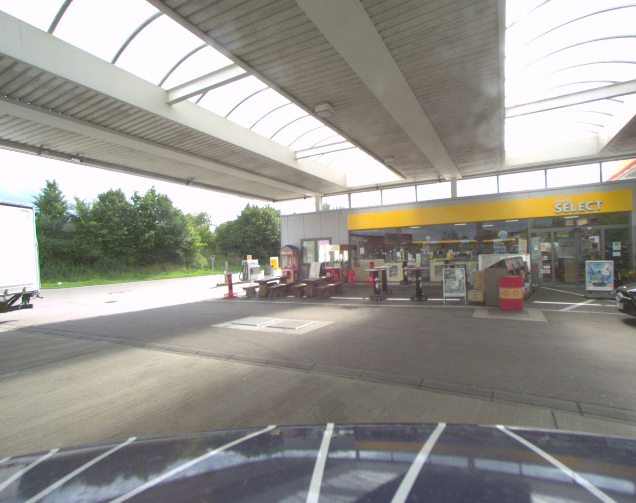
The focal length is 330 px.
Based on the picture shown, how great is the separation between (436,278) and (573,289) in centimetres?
525

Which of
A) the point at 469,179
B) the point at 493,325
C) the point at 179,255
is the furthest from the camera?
the point at 179,255

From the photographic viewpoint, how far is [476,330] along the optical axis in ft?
23.1

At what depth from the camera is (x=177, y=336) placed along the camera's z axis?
303 inches

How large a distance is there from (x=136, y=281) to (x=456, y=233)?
25021 millimetres

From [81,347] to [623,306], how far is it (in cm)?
1168

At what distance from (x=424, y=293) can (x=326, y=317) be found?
563cm

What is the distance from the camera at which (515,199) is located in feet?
44.4

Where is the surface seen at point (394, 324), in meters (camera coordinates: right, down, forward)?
(1.92, 1.82, 8.13)

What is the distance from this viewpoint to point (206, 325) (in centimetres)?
908

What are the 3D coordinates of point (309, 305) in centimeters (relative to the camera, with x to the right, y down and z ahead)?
(-31, 200, 1223)

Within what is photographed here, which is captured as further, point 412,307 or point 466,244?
point 466,244

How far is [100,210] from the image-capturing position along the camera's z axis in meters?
29.5

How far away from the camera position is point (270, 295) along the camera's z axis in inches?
608

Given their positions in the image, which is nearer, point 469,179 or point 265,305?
point 265,305

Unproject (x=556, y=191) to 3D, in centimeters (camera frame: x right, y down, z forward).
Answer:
(947, -237, 1277)

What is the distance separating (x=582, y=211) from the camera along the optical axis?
40.2 ft

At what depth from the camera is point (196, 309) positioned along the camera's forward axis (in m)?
12.8

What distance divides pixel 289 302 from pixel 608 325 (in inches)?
381

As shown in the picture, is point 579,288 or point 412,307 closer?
point 412,307

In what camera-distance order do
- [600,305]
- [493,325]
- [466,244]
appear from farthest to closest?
[466,244], [600,305], [493,325]

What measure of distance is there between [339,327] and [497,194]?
32.7 feet

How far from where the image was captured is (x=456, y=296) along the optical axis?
9866mm
